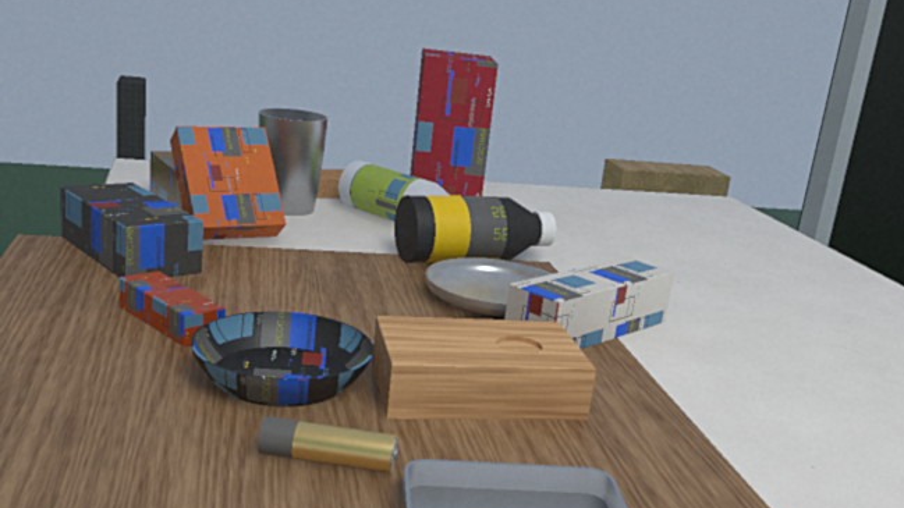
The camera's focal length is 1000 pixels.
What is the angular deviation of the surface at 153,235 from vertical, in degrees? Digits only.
0

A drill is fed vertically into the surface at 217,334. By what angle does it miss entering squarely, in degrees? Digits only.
63

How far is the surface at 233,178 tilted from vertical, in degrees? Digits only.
40

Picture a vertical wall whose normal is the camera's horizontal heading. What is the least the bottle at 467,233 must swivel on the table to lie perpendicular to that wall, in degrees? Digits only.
66

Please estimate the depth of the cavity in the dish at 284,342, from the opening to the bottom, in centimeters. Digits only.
2

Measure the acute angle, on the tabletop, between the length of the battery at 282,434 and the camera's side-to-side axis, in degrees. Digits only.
7

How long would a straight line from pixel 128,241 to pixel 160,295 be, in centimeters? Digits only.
9

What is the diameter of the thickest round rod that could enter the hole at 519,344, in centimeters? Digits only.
3

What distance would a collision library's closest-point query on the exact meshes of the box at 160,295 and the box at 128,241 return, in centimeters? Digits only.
4

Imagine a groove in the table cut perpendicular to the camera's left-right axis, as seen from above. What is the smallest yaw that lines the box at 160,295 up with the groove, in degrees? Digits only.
47

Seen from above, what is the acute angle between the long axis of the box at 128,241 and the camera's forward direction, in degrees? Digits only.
42

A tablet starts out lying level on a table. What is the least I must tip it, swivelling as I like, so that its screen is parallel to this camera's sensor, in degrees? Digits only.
74

